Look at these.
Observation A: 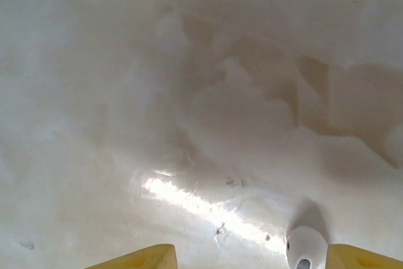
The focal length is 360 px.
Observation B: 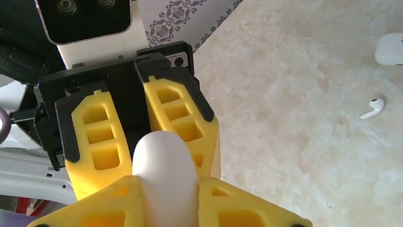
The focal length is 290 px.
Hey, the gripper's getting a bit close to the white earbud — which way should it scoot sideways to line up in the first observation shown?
right
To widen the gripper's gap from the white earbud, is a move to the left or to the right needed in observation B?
left
